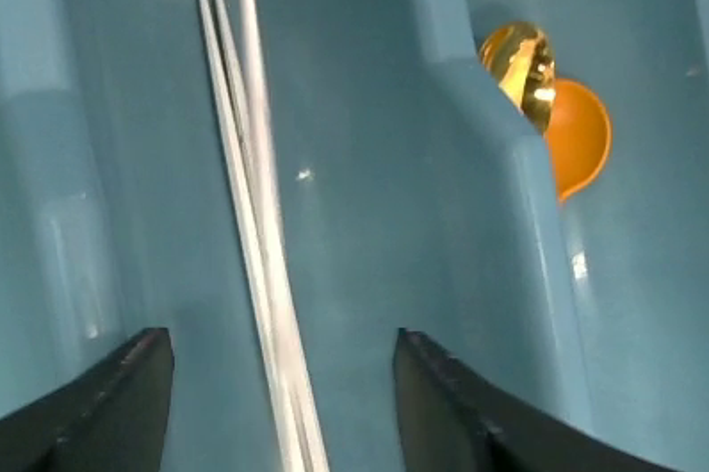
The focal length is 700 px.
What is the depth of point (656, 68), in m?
0.258
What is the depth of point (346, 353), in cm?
23.3
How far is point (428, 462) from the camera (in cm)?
11.4
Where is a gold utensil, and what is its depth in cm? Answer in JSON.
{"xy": [517, 52], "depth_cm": 24.5}
